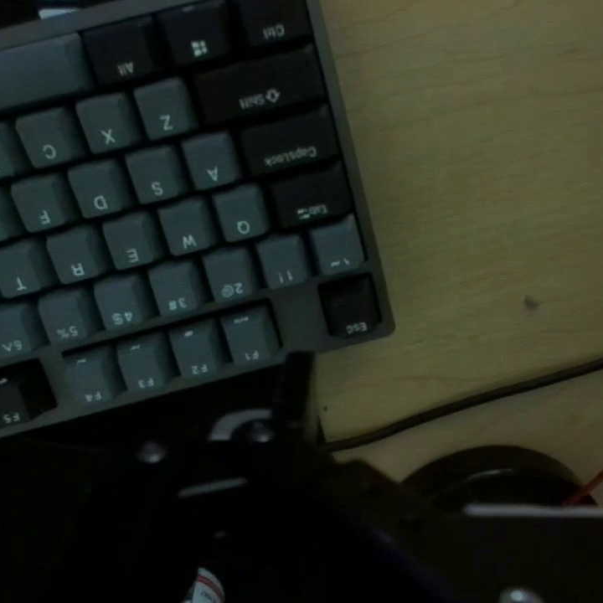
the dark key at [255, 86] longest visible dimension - 4.0 cm
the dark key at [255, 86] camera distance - 20.1 cm
